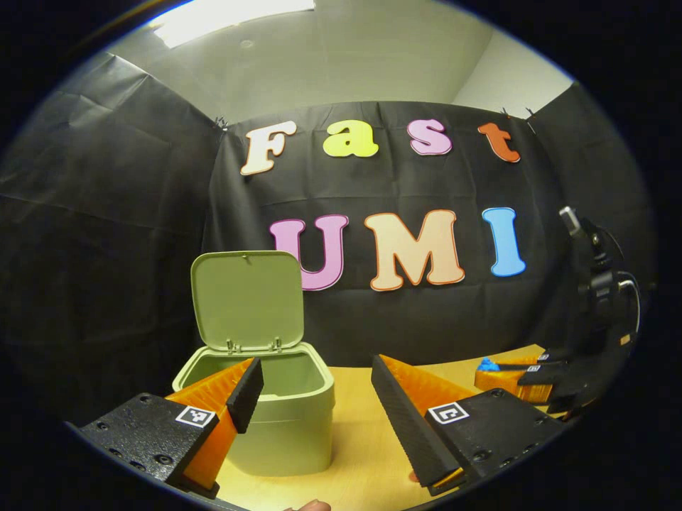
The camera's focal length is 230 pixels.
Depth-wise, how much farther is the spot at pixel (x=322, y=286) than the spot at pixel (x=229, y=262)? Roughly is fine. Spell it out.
eighteen inches
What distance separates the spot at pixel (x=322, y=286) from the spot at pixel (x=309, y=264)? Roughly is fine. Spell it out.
four inches
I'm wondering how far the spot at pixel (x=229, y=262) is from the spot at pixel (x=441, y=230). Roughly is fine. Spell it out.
twenty-six inches
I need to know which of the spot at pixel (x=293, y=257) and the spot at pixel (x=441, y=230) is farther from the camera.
the spot at pixel (x=441, y=230)
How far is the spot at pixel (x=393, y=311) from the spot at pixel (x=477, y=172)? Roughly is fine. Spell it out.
twenty-seven inches
